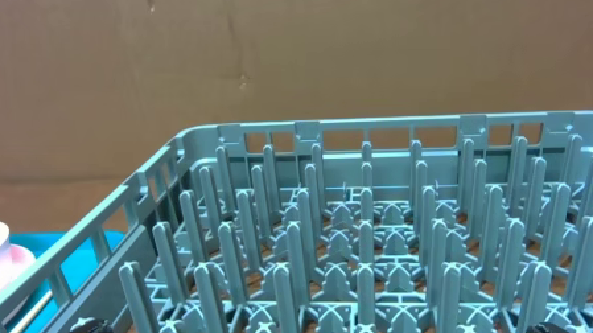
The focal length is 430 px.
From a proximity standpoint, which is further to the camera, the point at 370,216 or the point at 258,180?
the point at 258,180

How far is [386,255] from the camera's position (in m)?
0.394

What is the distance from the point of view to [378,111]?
1.925 feet

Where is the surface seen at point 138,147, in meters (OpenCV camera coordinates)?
(-0.232, -0.027, 0.645)

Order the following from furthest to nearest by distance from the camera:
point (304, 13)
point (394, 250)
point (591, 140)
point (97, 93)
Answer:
point (97, 93) > point (304, 13) > point (591, 140) > point (394, 250)

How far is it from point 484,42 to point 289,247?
0.396 meters

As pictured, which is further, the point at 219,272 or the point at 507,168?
the point at 507,168

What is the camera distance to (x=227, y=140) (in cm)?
51.7

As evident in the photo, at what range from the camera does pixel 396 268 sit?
1.152ft

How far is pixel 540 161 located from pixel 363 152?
0.603ft

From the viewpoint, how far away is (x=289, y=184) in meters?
0.520

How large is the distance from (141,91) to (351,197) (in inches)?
12.97

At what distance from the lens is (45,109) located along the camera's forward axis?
63.6 centimetres

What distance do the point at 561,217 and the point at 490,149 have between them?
5.26 inches

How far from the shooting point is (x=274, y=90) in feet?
1.933

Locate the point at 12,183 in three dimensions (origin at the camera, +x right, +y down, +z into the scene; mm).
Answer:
(-445, 27, 694)

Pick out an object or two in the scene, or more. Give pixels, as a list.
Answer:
- grey dish rack (363, 268)

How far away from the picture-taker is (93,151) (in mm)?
656
